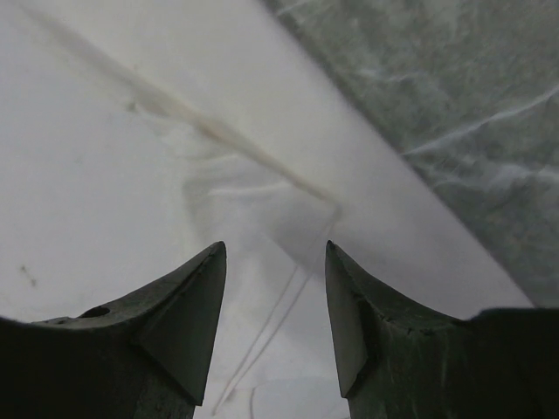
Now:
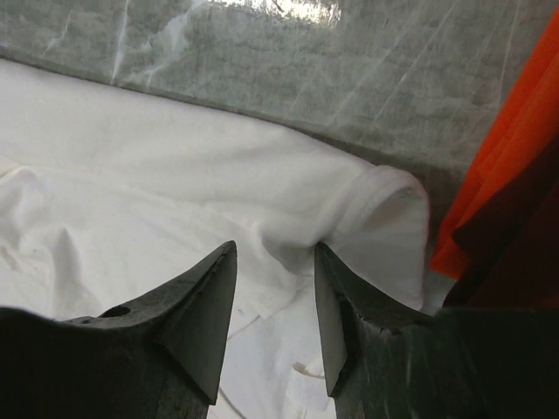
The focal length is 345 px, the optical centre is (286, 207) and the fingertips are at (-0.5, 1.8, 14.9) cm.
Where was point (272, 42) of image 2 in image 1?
out of view
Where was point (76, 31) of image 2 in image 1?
[409, 90]
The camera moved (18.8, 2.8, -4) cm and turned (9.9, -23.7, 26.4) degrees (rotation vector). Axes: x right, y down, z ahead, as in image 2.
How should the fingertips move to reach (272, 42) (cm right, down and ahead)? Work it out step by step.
Same point in image 1: out of view, so can't triangulate
Depth by eye: about 13.5 cm
Right of the camera = (x - centre x) * depth / focal length = (272 - 286) * 13.5 / 345 = -0.5 cm
Down from the camera = (y - centre y) * depth / focal length = (42 - 207) * 13.5 / 345 = -6.5 cm
Offset = (right, down, depth) - fingertips = (-0.5, -6.5, 13.5) - (-0.5, 1.8, 14.9) = (0.0, -8.3, -1.4) cm
If I closed now, would that point be between the fingertips? no
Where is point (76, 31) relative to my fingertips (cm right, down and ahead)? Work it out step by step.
Same point in image 1: (409, 90)
Lens distortion: small
Corrected for the turn = (409, 90) rotated by (-9.9, 23.7, -26.4) degrees = (518, 49)
Shift in x = 518 - 76 = 442 px
Pixels from centre = 518 - 286 = 232 px
Depth = (focal length * move right - pixels from centre * move ahead) / shift = (345 * 18.8 - 232 * (-4)) / 442 = (6486 - (-928)) / 442 = 7414 / 442 = 16.8 cm
Right of the camera: about -10.4 cm
Down from the camera: about -8.7 cm
Offset = (right, down, depth) - fingertips = (-10.4, -8.7, 16.8) - (-0.5, 1.8, 14.9) = (-9.9, -10.5, 1.9) cm
If I closed now, would that point be between the fingertips? no
